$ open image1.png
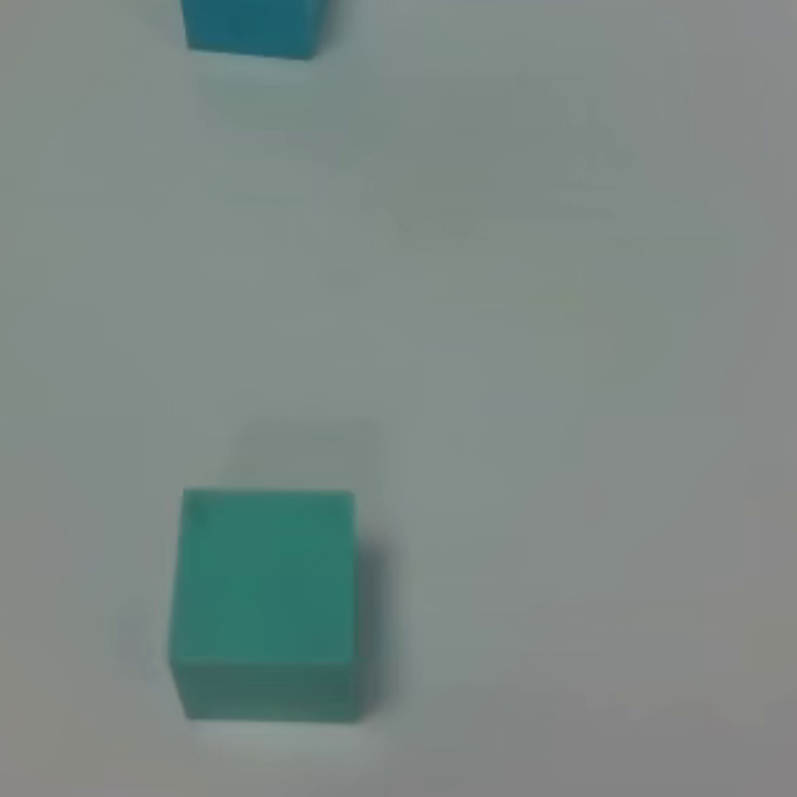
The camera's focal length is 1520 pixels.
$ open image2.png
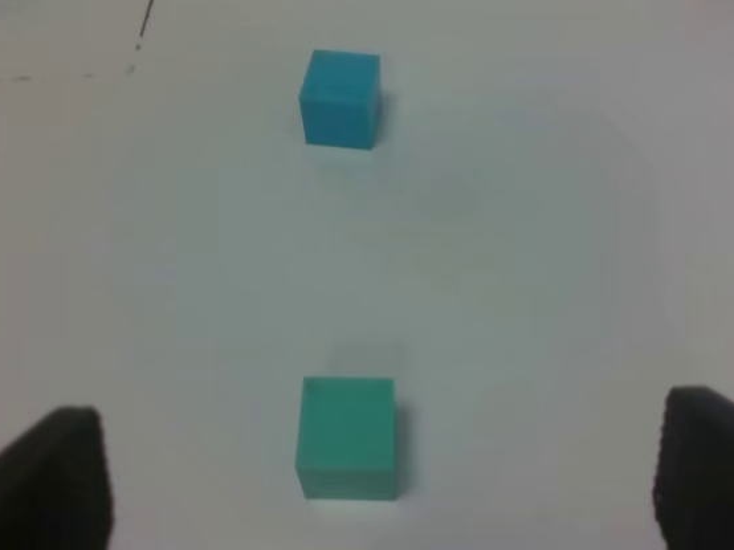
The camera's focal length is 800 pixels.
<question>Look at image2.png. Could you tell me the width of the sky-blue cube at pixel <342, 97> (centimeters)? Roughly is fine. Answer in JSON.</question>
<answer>{"estimate_cm": 4}</answer>
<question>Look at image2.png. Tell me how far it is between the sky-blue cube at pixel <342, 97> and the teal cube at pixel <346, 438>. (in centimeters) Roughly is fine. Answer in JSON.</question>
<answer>{"estimate_cm": 19}</answer>
